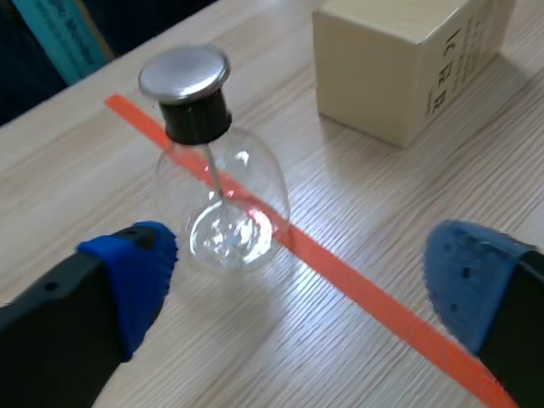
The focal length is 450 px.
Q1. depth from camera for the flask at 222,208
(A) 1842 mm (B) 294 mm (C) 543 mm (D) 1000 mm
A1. B

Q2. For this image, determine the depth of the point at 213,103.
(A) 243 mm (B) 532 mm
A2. A

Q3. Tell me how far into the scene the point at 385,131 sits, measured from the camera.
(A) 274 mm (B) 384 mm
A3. B

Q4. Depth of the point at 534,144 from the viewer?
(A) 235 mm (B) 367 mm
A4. B

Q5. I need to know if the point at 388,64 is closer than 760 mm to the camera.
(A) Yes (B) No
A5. A

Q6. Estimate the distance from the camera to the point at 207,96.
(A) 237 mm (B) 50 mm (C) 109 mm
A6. A

